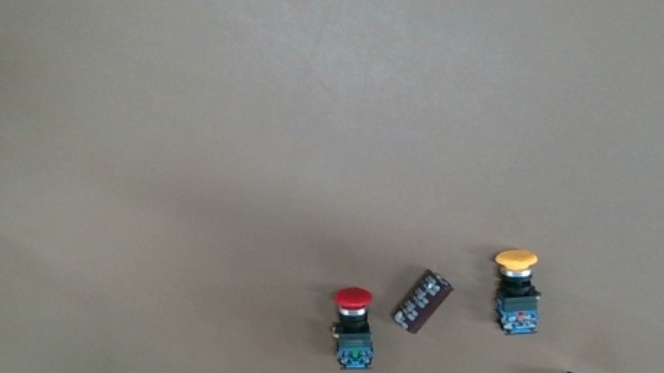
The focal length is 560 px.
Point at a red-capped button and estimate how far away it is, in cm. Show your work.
Pixel: (353, 299)
Opposite edges: (334, 299), (372, 299)
Size in pixels = 372 − 334 = 38 px
Actual size ≈ 3.7 cm
Distance = focal length × actual size ÷ size in pixels = 560 × 3.7 ÷ 38 = 54.5 cm
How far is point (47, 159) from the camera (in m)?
0.574
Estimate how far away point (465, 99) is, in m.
0.540
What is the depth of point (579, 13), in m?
0.520
